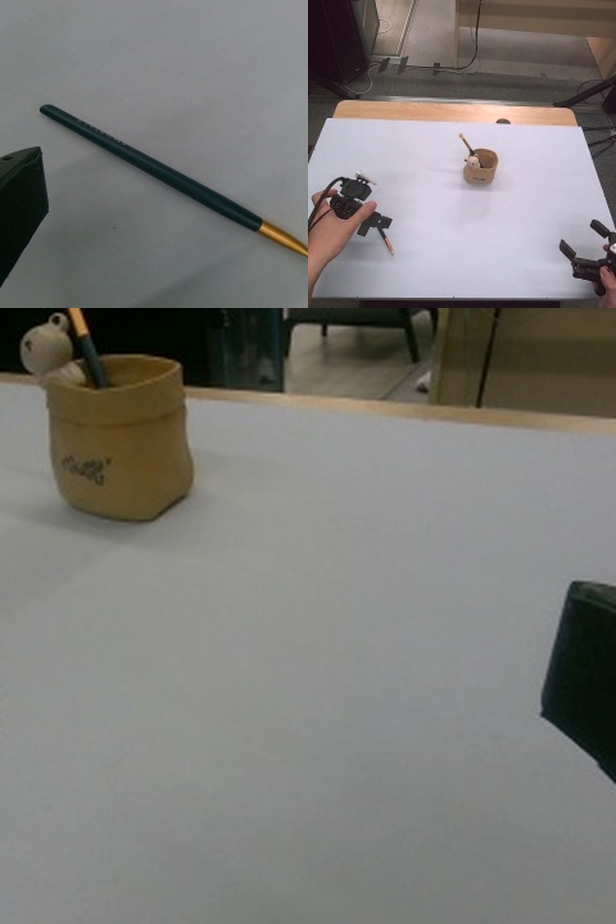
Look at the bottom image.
For the pot at pixel column 119, row 435, the width is 8.0 centimetres.
The pot at pixel column 119, row 435 is at a depth of 29.8 centimetres.
